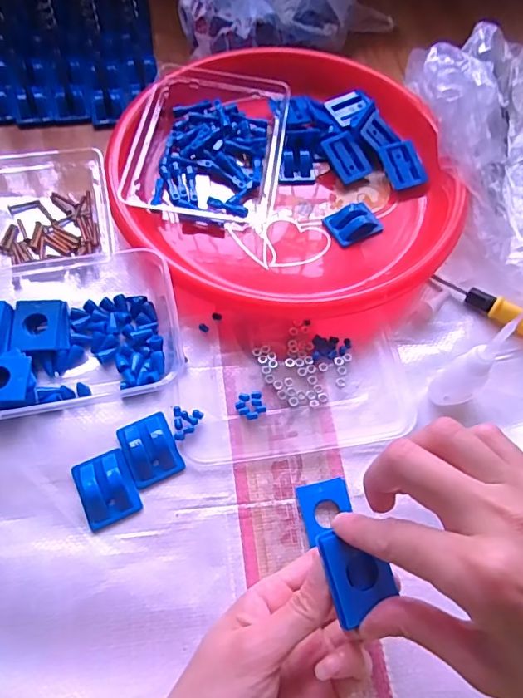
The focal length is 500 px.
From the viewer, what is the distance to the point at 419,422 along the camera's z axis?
1.183 ft

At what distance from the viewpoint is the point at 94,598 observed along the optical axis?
0.298 metres

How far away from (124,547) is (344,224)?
30.1 cm

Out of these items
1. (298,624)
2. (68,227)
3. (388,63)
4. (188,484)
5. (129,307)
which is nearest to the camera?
(298,624)

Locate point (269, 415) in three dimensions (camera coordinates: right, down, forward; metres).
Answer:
(0.006, 0.047, 0.358)

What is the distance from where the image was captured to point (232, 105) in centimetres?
48.1

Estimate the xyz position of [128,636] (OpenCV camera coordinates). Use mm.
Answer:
(-77, 165, 290)

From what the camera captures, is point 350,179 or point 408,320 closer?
point 408,320

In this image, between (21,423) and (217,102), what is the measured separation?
336 mm

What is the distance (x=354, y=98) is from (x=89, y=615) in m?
0.494

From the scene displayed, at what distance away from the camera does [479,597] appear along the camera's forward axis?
0.177 m

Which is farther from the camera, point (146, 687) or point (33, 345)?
point (33, 345)

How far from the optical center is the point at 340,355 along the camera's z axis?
37.7 cm

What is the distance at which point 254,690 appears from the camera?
22.8 centimetres

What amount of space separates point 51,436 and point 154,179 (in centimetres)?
23.6

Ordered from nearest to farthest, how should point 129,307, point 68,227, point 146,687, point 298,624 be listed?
point 298,624 → point 146,687 → point 129,307 → point 68,227

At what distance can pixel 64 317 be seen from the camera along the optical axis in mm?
376

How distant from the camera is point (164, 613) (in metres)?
0.297

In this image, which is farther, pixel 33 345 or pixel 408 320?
pixel 408 320

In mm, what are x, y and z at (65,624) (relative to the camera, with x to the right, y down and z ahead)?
(-112, 158, 291)

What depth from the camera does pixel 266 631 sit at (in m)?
0.240

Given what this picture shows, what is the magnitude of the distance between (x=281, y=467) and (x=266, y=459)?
11 millimetres

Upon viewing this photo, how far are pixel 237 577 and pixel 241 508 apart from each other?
0.041 m
